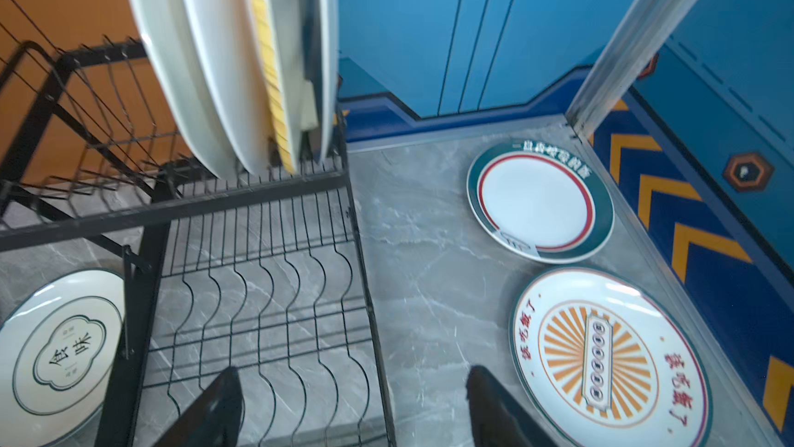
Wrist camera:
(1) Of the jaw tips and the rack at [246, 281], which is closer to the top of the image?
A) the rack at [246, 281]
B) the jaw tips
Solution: A) the rack at [246, 281]
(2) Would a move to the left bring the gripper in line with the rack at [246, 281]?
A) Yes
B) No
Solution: A) Yes
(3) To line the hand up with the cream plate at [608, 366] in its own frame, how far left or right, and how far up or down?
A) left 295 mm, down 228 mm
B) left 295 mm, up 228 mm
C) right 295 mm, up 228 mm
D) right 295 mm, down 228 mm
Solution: D) right 295 mm, down 228 mm
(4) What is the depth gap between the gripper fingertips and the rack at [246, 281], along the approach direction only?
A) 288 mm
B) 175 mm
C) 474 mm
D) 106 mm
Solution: A) 288 mm
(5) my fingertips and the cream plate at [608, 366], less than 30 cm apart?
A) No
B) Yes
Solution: A) No
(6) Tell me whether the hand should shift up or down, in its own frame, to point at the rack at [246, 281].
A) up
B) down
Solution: B) down
